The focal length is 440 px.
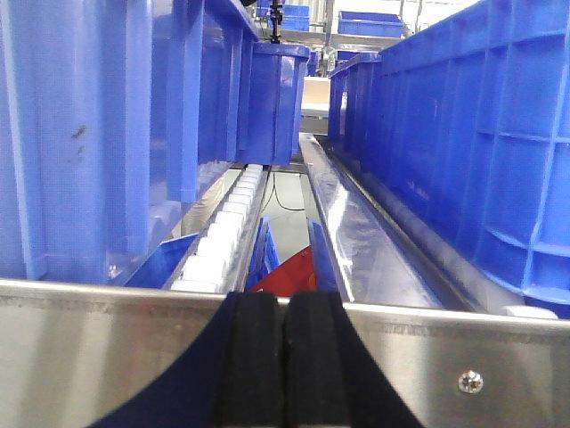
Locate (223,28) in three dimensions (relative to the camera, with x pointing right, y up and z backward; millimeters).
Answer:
(-52, 168, -445)

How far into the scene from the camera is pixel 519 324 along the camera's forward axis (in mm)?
177

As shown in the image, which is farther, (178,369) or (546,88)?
(546,88)

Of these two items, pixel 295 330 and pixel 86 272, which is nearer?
pixel 295 330

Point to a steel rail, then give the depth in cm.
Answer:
[106,349], 18.4 cm

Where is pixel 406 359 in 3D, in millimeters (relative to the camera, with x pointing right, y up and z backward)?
(55, -68, -183)

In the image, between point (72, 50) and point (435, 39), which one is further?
point (435, 39)

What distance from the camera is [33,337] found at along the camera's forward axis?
0.18 meters

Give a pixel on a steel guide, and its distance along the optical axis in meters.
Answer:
[357,241], 0.315 meters

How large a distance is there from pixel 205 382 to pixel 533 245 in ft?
0.71

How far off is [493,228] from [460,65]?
12.1 centimetres

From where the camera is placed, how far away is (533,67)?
22.7 centimetres

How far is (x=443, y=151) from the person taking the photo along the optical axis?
13.26 inches

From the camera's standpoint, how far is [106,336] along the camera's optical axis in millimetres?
183

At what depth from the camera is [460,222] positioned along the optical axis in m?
0.30

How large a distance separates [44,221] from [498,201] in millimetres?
243

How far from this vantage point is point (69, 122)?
19.4 cm

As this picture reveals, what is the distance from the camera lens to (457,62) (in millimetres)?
316

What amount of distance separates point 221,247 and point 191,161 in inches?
2.85
